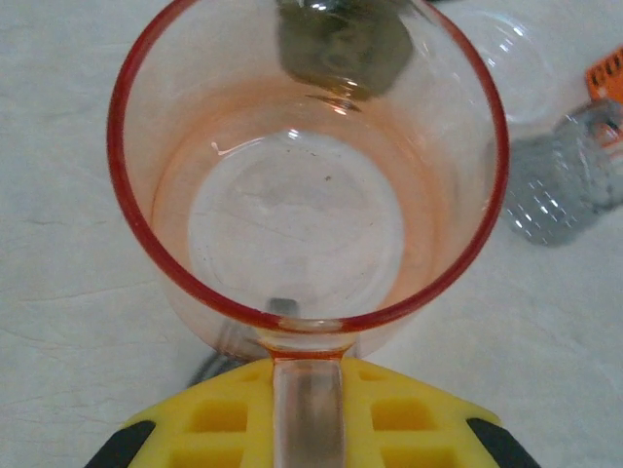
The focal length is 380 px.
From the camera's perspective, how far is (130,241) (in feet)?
0.892

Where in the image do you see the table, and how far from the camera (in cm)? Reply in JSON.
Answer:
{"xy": [68, 195], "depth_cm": 27.0}

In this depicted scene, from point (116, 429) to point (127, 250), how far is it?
11.6 cm

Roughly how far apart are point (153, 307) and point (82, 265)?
0.183 ft

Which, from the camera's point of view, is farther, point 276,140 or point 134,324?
point 134,324

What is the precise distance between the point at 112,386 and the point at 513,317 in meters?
0.324

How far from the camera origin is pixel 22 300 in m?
0.245

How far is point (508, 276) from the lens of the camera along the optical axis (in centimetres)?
34.8

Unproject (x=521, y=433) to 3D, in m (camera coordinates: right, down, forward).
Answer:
(0.176, 0.162, 0.309)

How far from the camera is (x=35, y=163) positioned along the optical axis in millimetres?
270

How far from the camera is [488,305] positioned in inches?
13.16

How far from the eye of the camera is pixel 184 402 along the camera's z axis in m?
0.069

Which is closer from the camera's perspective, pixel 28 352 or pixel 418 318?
pixel 28 352

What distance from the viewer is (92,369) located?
0.244 m

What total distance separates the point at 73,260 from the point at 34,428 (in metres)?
0.104

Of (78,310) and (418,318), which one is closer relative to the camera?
(78,310)

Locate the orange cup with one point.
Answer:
[292,225]

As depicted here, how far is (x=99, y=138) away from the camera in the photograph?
0.286 metres

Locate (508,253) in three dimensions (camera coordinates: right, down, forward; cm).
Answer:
(19.0, 1.7, 35.5)
